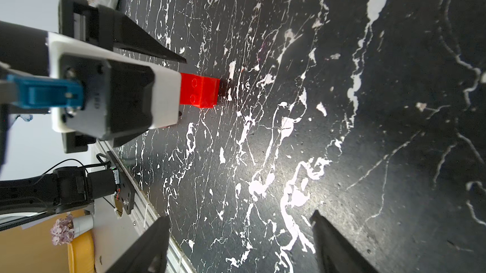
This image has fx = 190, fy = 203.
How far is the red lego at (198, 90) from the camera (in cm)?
19.6
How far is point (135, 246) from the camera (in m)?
0.07
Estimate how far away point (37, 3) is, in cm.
50.9
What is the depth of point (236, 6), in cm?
21.6
